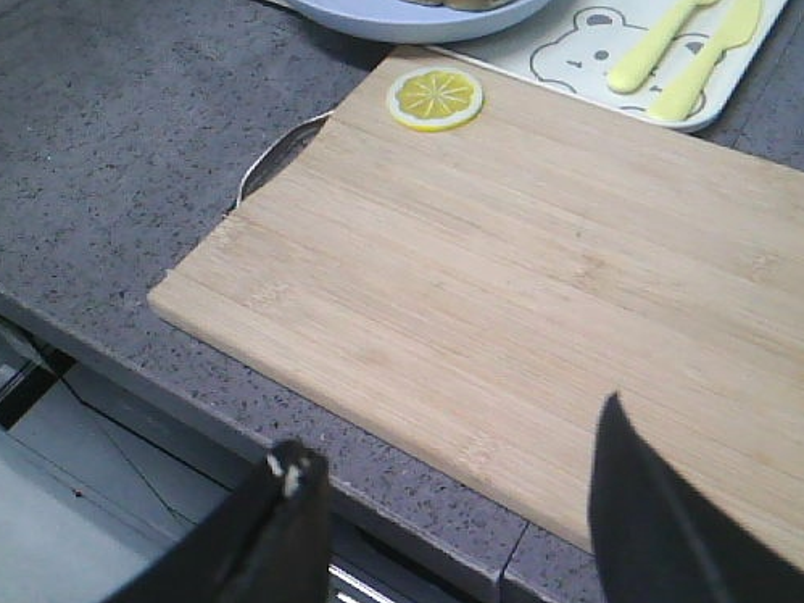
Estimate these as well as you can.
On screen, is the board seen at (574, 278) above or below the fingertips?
above

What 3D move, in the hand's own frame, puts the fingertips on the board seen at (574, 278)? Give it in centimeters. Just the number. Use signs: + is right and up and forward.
6.2, -6.7, 26.7

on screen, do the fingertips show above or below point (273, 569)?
above

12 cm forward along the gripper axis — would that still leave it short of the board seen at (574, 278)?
yes

